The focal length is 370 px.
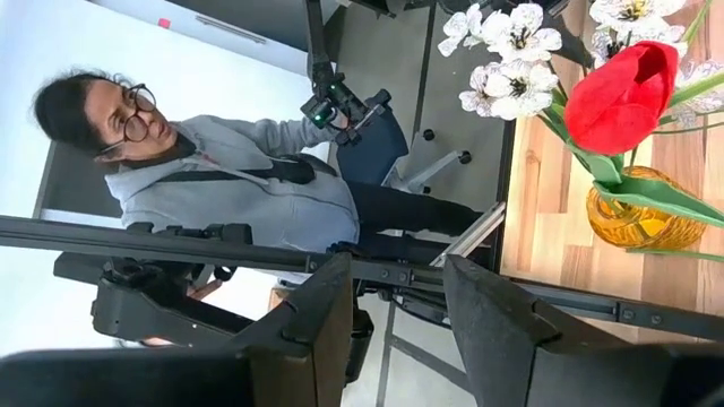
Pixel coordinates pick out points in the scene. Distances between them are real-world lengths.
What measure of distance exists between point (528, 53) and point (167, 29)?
3373mm

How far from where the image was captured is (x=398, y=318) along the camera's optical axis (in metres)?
2.167

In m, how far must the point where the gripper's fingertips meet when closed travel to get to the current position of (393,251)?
0.627

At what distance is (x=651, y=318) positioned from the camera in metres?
0.308

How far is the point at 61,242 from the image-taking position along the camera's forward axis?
28.9 cm

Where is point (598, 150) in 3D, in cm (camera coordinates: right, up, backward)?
(8.5, 2.0, -13.5)

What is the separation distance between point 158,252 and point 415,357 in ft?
6.132

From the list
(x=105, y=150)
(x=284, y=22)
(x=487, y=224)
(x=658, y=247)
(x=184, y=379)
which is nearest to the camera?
(x=184, y=379)

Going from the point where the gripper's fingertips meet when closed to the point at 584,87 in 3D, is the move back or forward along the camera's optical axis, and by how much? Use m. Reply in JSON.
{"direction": "forward", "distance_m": 0.019}

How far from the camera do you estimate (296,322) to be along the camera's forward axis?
0.065 metres

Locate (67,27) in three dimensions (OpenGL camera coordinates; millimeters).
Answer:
(-2093, 1212, -2491)

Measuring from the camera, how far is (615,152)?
0.132m

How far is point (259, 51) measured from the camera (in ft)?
10.072

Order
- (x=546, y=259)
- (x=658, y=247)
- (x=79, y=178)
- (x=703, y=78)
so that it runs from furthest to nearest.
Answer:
(x=79, y=178) > (x=546, y=259) > (x=658, y=247) > (x=703, y=78)

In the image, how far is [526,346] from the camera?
0.199ft

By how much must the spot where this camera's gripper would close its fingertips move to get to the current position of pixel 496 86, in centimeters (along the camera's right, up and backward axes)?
(5.6, 8.1, -8.6)

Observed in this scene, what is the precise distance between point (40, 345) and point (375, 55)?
10.035 feet

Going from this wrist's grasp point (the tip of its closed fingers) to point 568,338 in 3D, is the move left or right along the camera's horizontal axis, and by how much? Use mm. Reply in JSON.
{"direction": "right", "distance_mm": 21}

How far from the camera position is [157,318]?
36.2 cm

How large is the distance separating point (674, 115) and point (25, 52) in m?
3.414

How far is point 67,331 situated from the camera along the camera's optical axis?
91.24 inches

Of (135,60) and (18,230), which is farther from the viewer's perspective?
(135,60)

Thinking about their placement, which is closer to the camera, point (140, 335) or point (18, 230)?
point (18, 230)

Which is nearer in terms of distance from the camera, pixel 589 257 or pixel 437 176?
pixel 589 257

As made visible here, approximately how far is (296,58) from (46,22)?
5.609 ft

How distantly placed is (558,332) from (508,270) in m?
0.481

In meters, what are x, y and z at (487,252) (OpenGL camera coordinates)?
(0.172, -0.073, -0.544)
